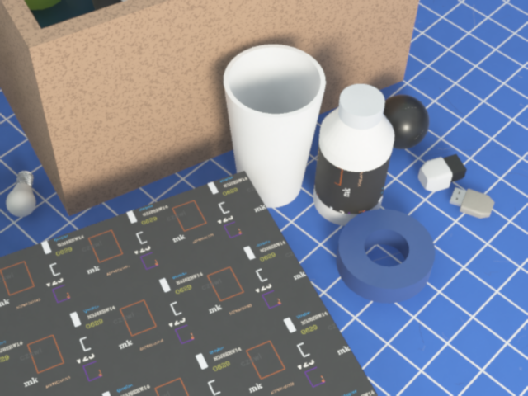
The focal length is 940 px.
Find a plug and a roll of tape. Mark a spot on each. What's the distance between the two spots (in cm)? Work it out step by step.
Plug: at (473, 202), depth ≈ 70.7 cm
Roll of tape: at (377, 275), depth ≈ 65.1 cm
Gap across the image ≈ 9.3 cm
Depth gap = 70.7 - 65.1 = 5.6 cm
Straight-line distance = √(gap across the image² + depth gap²) = √(9.3² + 5.6²) = 10.9 cm
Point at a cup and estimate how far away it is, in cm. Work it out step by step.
Location: (273, 136)
Edge pixels: (250, 179), (283, 45)
Size in pixels = √((283 - 250)² + (179 - 45)²) = 138 px
Physical size ≈ 9.9 cm
Distance = focal length × physical size / size in pixels = 940 × 9.9 / 138 = 67.4 cm
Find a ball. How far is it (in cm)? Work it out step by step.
Location: (407, 120)
Edge pixels: (400, 94), (415, 145)
Size in pixels = √((415 - 400)² + (145 - 94)²) = 53 px
Physical size ≈ 4.1 cm
Distance = focal length × physical size / size in pixels = 940 × 4.1 / 53 = 72.7 cm
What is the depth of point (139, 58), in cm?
61.7
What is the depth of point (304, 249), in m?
0.686
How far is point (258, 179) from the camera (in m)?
0.679
